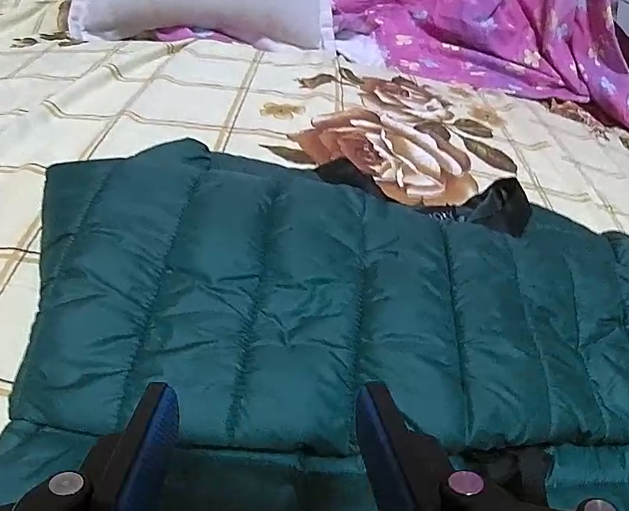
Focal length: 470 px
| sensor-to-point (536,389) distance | 20.5 centimetres |
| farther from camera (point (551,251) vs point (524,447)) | point (551,251) |
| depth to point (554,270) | 27.3 centimetres |
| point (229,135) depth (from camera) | 41.5 centimetres |
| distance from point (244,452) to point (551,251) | 23.7 centimetres |
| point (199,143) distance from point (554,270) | 25.0 centimetres |
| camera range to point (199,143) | 31.0 centimetres |
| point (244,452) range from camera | 18.0 centimetres |
